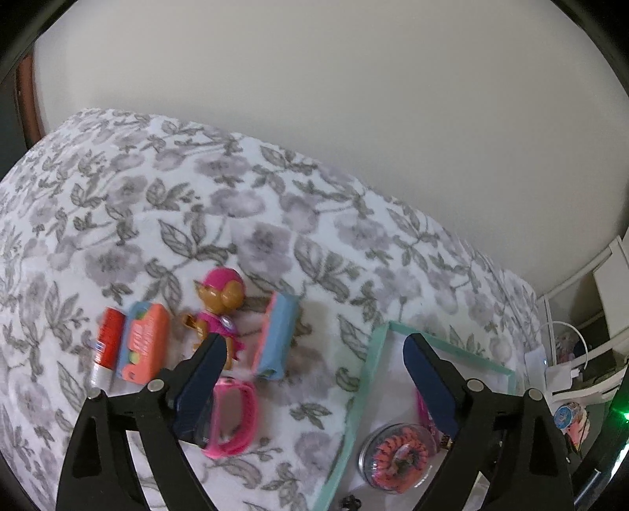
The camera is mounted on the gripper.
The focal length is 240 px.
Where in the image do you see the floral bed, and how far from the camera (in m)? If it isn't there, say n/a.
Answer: (236, 220), 0.238 meters
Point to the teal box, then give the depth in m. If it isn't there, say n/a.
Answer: (368, 377), 0.185 meters
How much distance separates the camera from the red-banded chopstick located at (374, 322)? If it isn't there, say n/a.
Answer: n/a
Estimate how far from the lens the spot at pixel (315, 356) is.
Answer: 0.206 meters.
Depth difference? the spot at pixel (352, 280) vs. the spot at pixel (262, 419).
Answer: 0.081 meters.
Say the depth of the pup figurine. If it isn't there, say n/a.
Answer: 0.178 meters.
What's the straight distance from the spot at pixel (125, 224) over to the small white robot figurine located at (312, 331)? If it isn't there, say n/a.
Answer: n/a
